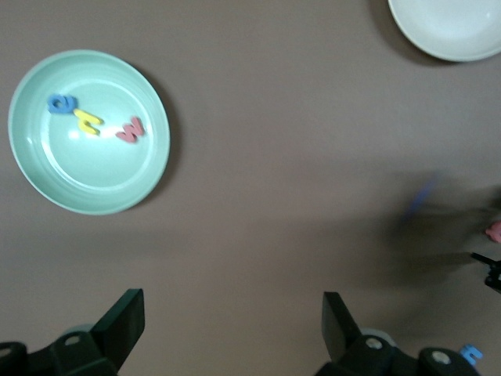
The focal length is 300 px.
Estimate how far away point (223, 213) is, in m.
0.417
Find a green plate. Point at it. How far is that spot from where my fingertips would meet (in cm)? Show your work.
Where the fingertips would meet: at (233, 306), depth ≈ 16.4 cm
Green plate: at (89, 174), depth ≈ 40.1 cm
Ahead = object depth - fingertip depth = 40.1 - 16.4 = 23.7 cm
Right of the fingertips ≈ -20.7 cm
Down from the fingertips ≈ -8.5 cm
Total distance = √(ahead² + right² + down²) = √(23.7² + (-20.7)² + (-8.5)²) = 32.6 cm
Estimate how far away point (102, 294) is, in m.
0.433
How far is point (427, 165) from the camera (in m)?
0.411
